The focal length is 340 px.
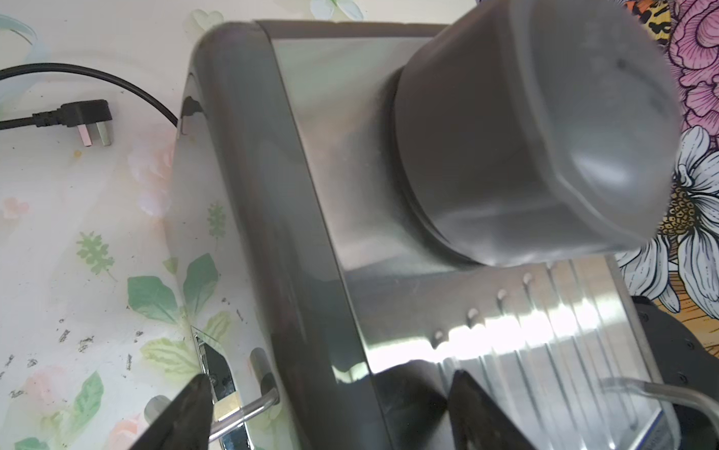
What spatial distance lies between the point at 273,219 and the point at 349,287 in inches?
1.06

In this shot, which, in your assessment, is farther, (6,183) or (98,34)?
(98,34)

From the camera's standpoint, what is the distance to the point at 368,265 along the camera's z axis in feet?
0.325

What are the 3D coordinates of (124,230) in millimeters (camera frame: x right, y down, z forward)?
(-211, 4, 293)

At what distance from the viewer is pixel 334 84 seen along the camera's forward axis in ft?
0.344

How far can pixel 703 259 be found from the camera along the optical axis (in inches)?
21.36

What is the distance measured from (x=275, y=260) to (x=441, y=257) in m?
0.053

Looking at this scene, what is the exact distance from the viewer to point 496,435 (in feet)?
0.252

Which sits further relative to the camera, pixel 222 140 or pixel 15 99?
pixel 15 99

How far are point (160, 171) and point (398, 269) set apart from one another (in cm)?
30.1

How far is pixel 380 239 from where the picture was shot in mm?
103

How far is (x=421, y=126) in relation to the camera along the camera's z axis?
0.316 ft

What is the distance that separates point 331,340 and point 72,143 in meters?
0.328

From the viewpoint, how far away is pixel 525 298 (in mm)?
130

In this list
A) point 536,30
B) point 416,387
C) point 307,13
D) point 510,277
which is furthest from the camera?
point 307,13

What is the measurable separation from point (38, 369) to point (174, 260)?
118 mm

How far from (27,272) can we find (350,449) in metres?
0.310

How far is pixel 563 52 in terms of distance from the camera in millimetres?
77

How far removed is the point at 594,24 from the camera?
0.263 feet

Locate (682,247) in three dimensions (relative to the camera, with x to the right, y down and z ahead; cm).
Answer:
(48.2, 2.9, 55.8)

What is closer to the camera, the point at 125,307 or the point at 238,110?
the point at 238,110

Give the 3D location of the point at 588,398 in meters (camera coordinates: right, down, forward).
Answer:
(0.084, 0.060, 0.139)

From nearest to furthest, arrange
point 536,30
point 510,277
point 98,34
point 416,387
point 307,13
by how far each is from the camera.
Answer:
point 536,30 → point 416,387 → point 510,277 → point 98,34 → point 307,13
